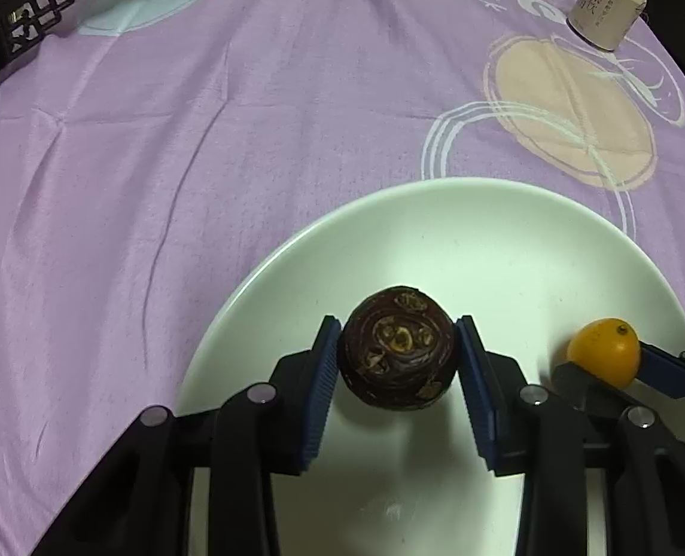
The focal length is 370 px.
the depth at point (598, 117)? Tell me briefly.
About 20.9 cm from the camera.
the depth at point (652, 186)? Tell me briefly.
About 19.1 cm from the camera.
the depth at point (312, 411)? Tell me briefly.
About 8.3 cm from the camera.
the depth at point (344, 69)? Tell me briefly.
About 21.0 cm from the camera.
